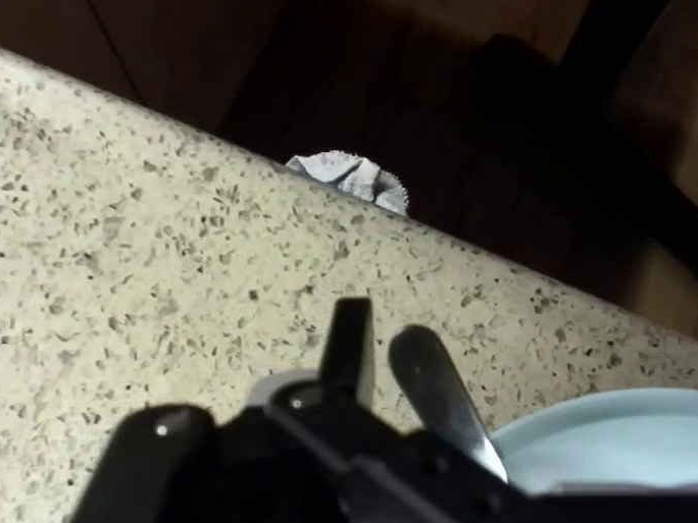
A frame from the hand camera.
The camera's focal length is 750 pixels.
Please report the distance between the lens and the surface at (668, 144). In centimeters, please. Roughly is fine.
Close to 121 centimeters.
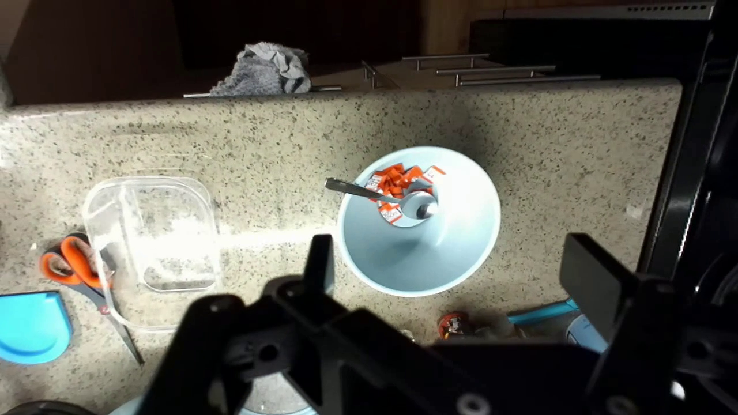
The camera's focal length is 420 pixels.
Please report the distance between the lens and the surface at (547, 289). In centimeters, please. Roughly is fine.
Close to 62 centimeters.
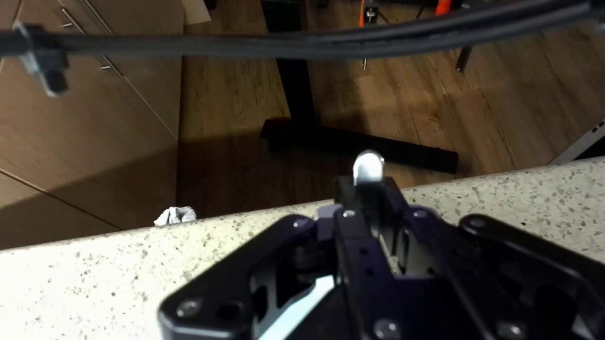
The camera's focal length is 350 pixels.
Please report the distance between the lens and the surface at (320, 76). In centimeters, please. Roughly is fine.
Close to 140 centimeters.
